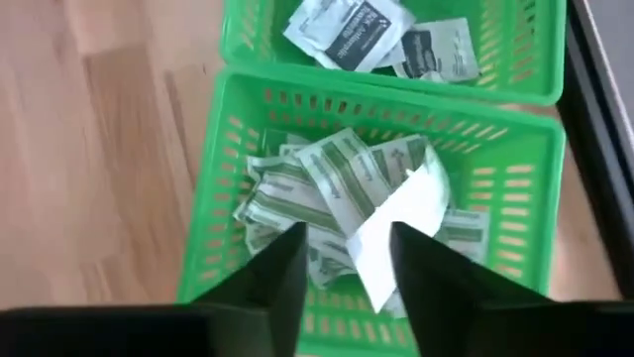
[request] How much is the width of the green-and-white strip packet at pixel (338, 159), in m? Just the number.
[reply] 0.030
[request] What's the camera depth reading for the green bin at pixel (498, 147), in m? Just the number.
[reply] 0.165
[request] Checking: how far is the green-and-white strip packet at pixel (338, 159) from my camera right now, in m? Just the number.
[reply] 0.157
